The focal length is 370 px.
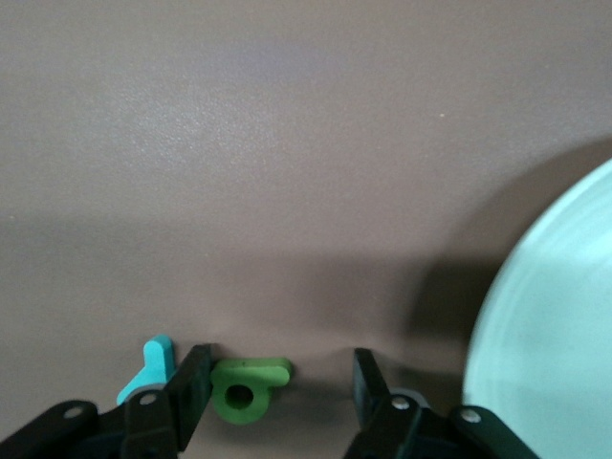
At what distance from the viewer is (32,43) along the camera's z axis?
0.500 feet

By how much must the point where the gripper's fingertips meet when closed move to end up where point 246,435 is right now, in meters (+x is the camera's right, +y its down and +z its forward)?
(-0.016, 0.028, -0.007)

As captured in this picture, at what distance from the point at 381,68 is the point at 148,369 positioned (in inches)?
6.02

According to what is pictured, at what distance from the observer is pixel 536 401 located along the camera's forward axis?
0.142 meters

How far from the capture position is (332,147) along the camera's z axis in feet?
0.484

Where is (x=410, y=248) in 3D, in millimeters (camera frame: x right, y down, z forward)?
(41, 7, 147)

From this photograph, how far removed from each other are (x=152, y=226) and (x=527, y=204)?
15.1 cm

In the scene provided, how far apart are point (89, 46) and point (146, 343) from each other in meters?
0.125

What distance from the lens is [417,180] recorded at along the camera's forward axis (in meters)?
0.146

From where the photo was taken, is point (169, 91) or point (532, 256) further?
point (169, 91)

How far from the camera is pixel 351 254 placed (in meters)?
0.149

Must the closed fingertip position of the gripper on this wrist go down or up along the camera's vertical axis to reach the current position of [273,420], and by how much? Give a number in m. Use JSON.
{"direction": "down", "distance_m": 0.020}

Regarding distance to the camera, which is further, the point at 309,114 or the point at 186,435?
the point at 309,114

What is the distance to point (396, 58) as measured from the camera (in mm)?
144

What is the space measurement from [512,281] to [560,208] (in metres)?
0.028

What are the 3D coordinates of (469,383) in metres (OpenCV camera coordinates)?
(0.053, 0.050, 0.121)

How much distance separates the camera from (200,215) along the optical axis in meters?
0.152

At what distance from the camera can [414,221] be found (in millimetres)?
147

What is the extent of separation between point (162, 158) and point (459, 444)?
143mm

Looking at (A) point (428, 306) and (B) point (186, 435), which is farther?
(A) point (428, 306)

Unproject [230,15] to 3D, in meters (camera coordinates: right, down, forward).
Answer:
(-0.031, -0.086, 0.147)

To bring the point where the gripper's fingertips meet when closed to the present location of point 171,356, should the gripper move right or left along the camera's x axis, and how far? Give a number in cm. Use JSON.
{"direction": "left", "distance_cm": 4.7}

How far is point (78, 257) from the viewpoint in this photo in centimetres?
15.7

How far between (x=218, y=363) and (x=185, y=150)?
0.292ft

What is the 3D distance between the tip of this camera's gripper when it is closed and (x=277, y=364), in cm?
1.5
